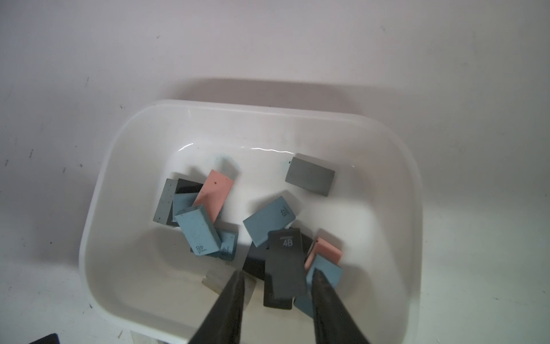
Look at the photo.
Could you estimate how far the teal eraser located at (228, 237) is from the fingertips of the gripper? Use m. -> About 0.109 m.
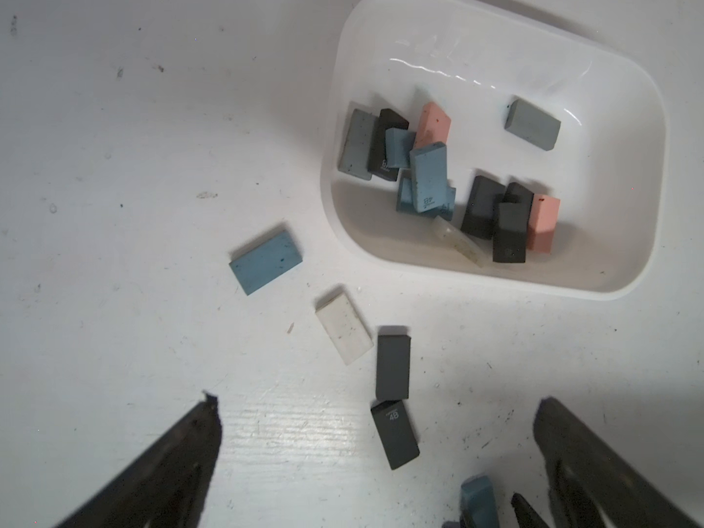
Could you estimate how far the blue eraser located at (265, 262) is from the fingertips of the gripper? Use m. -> About 0.157 m.
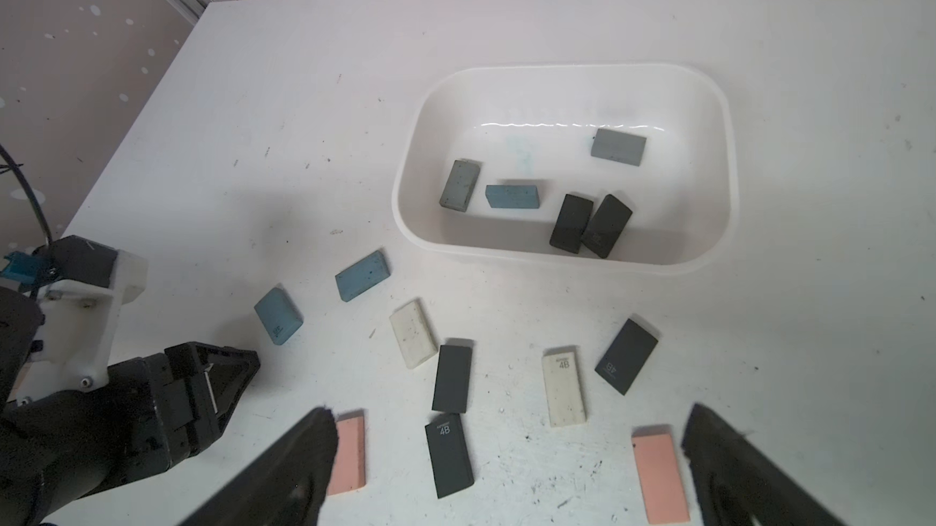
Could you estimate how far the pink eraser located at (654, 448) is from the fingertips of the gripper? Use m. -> About 0.193 m.
